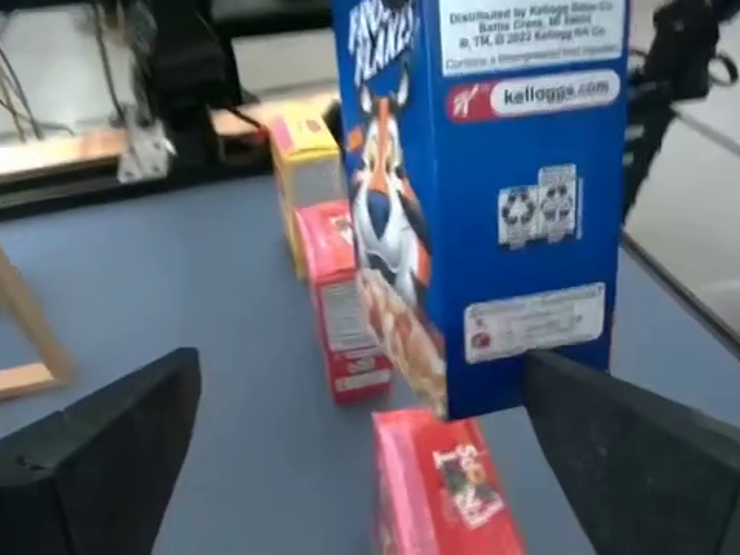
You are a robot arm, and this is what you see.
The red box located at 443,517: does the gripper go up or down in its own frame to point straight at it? down
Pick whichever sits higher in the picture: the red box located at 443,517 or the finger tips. the finger tips
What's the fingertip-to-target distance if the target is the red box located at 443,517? 3.7 inches
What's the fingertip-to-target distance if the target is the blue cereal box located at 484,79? 2.5 inches
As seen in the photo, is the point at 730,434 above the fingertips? no
